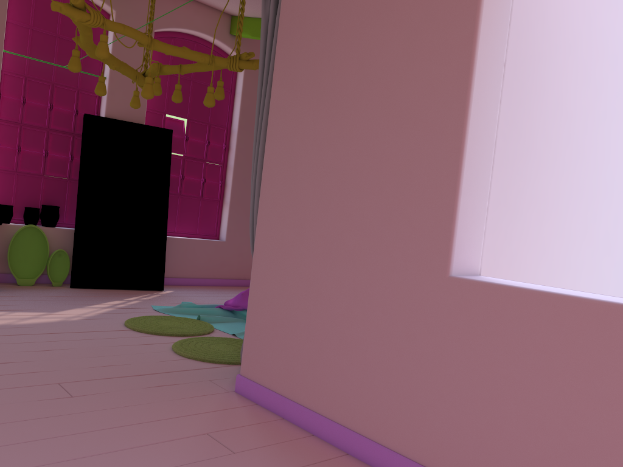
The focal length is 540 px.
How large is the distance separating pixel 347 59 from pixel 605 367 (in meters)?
1.88

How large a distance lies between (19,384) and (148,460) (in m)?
1.21

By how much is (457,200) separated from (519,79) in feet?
2.72

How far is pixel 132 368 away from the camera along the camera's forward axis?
141 inches

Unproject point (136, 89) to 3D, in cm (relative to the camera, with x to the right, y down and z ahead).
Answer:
(-172, -147, 530)

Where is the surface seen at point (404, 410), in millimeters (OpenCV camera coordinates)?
(410, 756, 2383)

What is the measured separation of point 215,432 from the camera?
2.67m

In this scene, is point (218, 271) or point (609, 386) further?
point (218, 271)

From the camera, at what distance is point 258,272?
3.27 metres

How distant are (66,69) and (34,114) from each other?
0.71m

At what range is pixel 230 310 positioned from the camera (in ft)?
19.2

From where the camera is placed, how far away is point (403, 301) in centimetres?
243

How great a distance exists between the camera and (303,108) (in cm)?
305

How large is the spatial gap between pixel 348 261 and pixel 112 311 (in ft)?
11.8

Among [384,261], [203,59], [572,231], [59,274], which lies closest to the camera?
[384,261]

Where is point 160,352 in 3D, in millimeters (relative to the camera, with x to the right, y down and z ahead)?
(-1133, 853, 4060)

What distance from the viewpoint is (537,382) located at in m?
1.95

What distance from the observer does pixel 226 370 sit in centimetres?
381

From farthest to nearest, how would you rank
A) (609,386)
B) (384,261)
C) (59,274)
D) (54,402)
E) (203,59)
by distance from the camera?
(59,274), (203,59), (54,402), (384,261), (609,386)

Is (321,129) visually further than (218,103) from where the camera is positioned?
No

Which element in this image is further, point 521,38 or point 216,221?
point 216,221

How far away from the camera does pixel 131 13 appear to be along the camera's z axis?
717cm

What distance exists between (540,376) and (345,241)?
1128 mm
